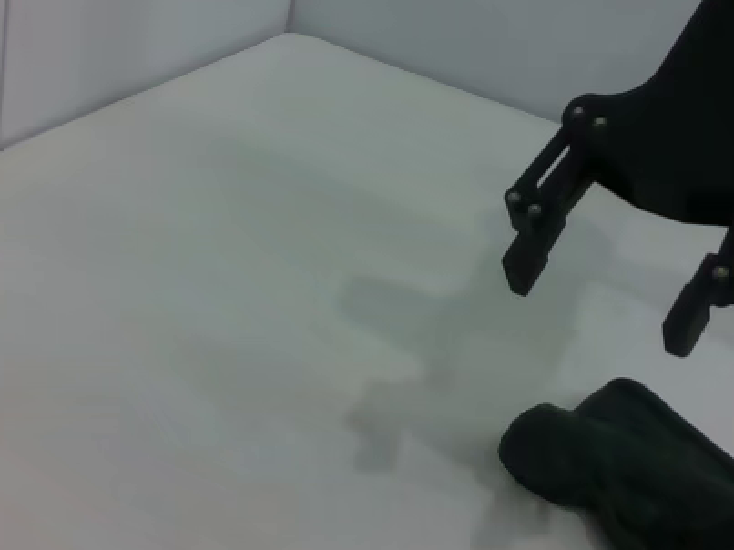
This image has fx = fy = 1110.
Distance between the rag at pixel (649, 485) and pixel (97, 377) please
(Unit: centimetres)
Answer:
About 23.5 cm, straight-line.
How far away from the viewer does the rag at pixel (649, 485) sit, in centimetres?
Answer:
The rag at pixel (649, 485) sits about 45.3 cm away.
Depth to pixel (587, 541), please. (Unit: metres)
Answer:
0.457 m, roughly.
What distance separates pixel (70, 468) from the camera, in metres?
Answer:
I'd say 0.421 m.
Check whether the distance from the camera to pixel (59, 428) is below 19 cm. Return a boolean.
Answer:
False
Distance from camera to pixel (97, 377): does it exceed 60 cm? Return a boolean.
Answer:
False
